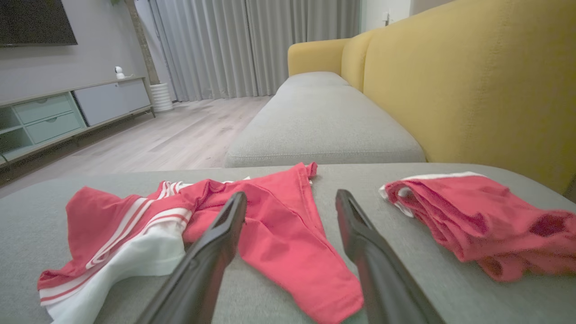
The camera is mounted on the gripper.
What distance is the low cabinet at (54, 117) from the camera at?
165.8 centimeters
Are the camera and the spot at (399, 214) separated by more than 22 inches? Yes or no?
no
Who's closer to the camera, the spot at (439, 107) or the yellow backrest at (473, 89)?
the yellow backrest at (473, 89)
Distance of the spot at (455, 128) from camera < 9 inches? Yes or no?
no
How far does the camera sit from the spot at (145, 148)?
177.0 centimeters
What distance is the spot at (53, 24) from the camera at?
181.4 centimeters
